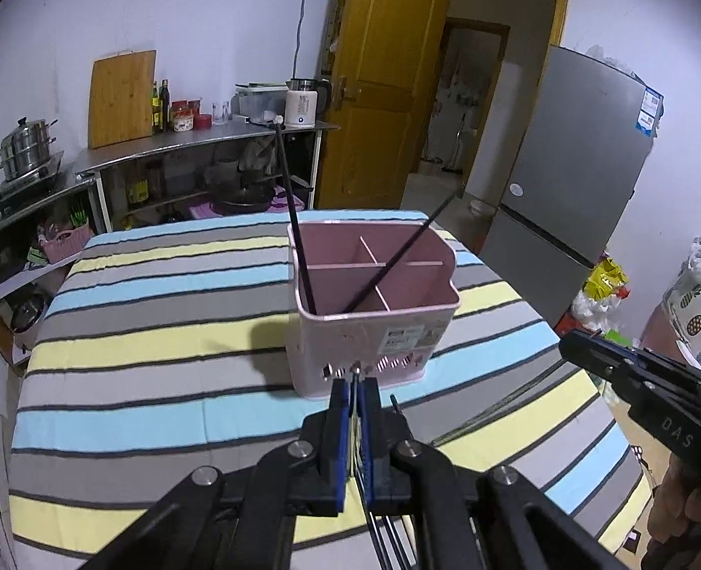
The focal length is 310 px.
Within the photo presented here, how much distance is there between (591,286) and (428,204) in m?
1.813

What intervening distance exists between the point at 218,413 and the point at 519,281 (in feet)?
4.236

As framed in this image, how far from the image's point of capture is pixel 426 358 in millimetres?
309

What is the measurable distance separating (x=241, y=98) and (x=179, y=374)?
4.906ft

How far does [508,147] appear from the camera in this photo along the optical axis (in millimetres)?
2475

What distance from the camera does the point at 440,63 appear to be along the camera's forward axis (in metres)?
2.685

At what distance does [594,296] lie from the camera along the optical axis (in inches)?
42.37

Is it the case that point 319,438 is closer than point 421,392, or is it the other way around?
point 319,438

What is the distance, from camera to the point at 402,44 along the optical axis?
4.559 ft

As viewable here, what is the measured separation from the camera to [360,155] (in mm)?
1742

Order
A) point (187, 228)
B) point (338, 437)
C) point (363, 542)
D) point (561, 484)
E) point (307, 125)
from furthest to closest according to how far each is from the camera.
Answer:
point (307, 125), point (187, 228), point (561, 484), point (363, 542), point (338, 437)

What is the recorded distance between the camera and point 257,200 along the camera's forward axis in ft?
4.522

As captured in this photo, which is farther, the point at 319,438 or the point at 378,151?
the point at 378,151

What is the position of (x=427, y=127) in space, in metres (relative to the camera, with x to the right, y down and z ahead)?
(0.881, -1.843, 3.188)

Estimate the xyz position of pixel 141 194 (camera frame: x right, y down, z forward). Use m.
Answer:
(-0.967, -0.440, 1.156)

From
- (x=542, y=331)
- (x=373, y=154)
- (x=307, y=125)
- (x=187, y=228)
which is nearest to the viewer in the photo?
(x=542, y=331)

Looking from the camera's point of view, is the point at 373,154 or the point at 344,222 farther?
the point at 373,154

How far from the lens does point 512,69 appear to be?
2.074m

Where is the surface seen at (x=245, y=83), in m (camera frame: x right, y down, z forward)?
(-0.550, -1.079, 1.323)

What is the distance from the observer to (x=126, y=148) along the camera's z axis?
0.901m

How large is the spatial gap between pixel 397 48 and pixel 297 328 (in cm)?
184.2

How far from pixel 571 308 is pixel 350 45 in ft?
5.425

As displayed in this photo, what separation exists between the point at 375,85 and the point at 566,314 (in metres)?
1.545
